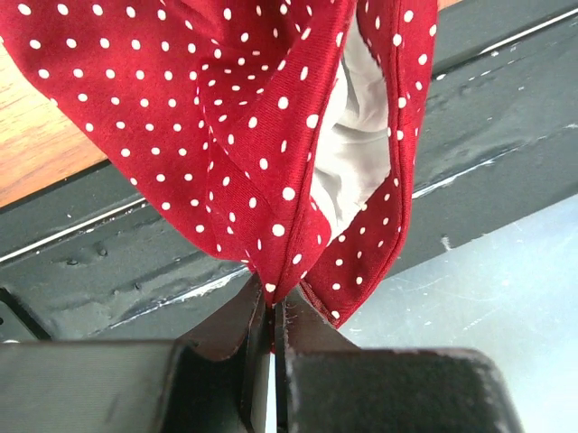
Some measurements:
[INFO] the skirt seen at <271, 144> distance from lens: 4.3 in.
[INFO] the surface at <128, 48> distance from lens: 6.2 in.
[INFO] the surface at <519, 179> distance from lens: 9.0 in.
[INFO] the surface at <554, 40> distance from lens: 8.0 in.
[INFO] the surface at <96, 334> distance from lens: 8.4 in.
